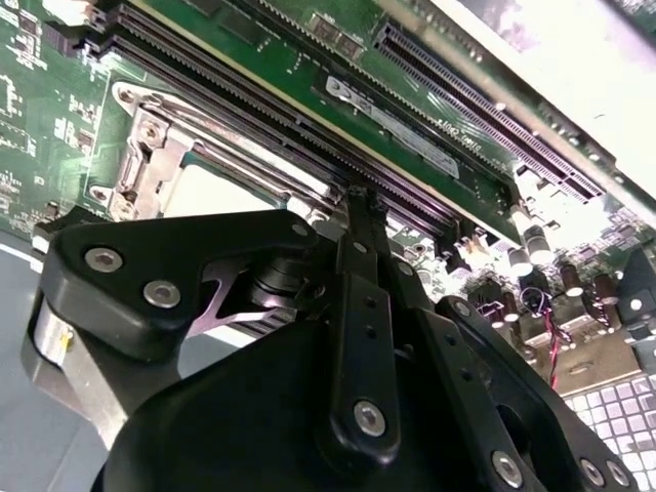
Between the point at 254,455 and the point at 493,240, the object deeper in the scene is the point at 493,240.
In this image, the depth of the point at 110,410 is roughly 66 mm.
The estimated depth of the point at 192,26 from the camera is 91 mm.
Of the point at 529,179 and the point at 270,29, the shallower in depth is the point at 270,29.
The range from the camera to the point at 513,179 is 143 mm.
